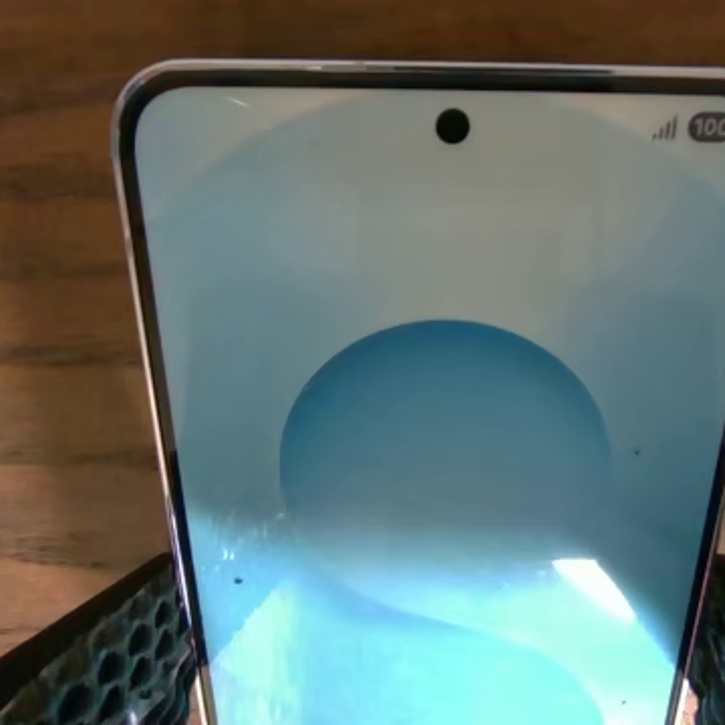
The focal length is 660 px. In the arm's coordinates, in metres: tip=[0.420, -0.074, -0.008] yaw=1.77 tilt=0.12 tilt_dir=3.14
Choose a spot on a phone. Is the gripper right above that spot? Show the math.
Phone: at (452, 244)
Where the gripper would land: (429, 595)
Offset right in the image ≈ 0.002 m
Offset up in the image ≈ 0.053 m
Image right, in the arm's axes = (cos(yaw), sin(yaw)) = (cos(1.77), sin(1.77)) = (-0.198, 0.980)
Image up, in the arm's axes = (-sin(yaw), cos(yaw)) = (-0.980, -0.198)
Move = offset right × image right + offset up × image up = 0.002 × (-0.198, 0.980) + 0.053 × (-0.980, -0.198) = (-0.052, -0.009) m
Goal = tip + move = (0.420, -0.074) + (-0.052, -0.009) = (0.368, -0.083) m
Distance to move = √((-0.052)² + (-0.009)²) = 0.053 m
Lined up (within 0.02 m)? 0.053 ≥ 0.02, so no
